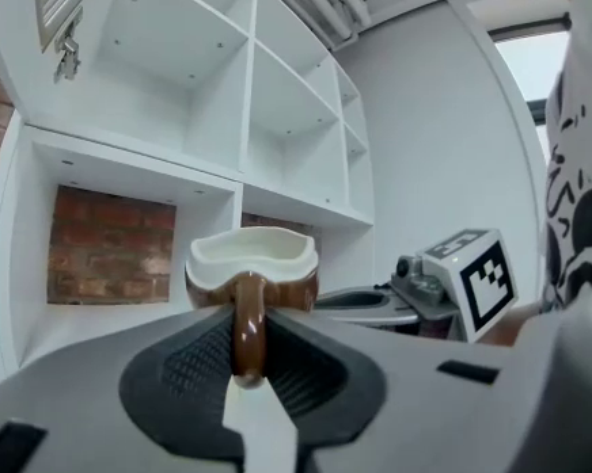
camera depth of the surface at (245, 316) = 0.10 metres
which farther the surface at (144, 319) vs the surface at (371, 216) = The surface at (371, 216)
the surface at (314, 29) z-depth = 0.97 metres
less depth (the surface at (270, 42) vs the surface at (186, 67)) = The surface at (186, 67)
sensor-to-surface at (99, 95) distance = 0.24 metres
